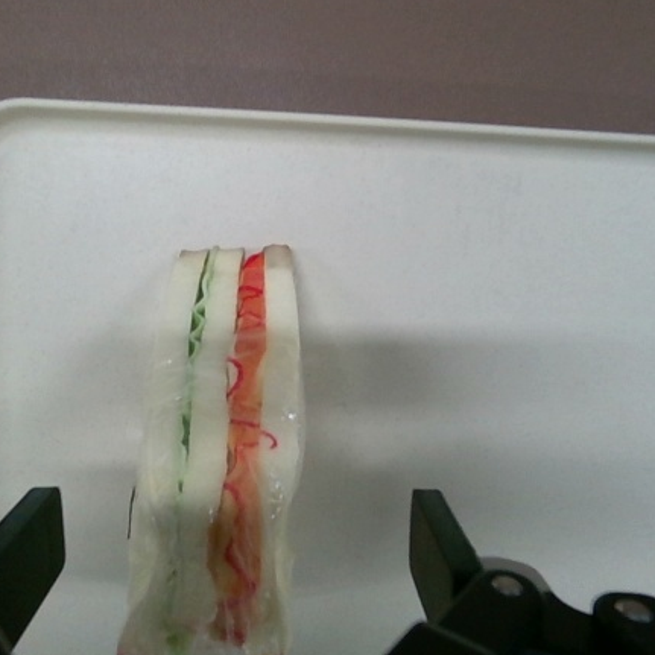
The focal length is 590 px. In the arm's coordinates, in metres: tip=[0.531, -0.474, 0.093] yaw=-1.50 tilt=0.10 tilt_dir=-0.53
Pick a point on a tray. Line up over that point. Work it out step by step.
Tray: pixel (525, 286)
Where the gripper would land: (241, 497)
Offset right in the picture ≈ 0.122 m
Offset up in the picture ≈ 0.053 m
Picture right, in the arm's axes = (cos(yaw), sin(yaw)) = (cos(-1.50), sin(-1.50)) = (0.071, -0.997)
Picture up, in the arm's axes = (-sin(yaw), cos(yaw)) = (0.997, 0.071)
Move = offset right * picture right + offset up * picture up = 0.122 * (0.071, -0.997) + 0.053 * (0.997, 0.071) = (0.062, -0.118) m
Target = tip + move = (0.531, -0.474) + (0.062, -0.118) = (0.593, -0.592) m
Distance to move = sqrt(0.062^2 + (-0.118)^2) = 0.133 m
Lined up before the move (within 0.02 m)? 0.133 >= 0.02, so no
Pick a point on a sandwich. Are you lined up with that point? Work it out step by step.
Sandwich: pixel (221, 453)
Where the gripper would land: (241, 497)
Offset right in the picture ≈ -0.006 m
Offset up in the picture ≈ 0.010 m
Picture right, in the arm's axes = (cos(yaw), sin(yaw)) = (cos(-1.50), sin(-1.50)) = (0.071, -0.997)
Picture up, in the arm's axes = (-sin(yaw), cos(yaw)) = (0.997, 0.071)
Move = offset right * picture right + offset up * picture up = -0.006 * (0.071, -0.997) + 0.010 * (0.997, 0.071) = (0.010, 0.007) m
Target = tip + move = (0.531, -0.474) + (0.010, 0.007) = (0.541, -0.467) m
Distance to move = sqrt(0.010^2 + 0.007^2) = 0.012 m
Lined up (within 0.02 m)? 0.012 < 0.02, so yes
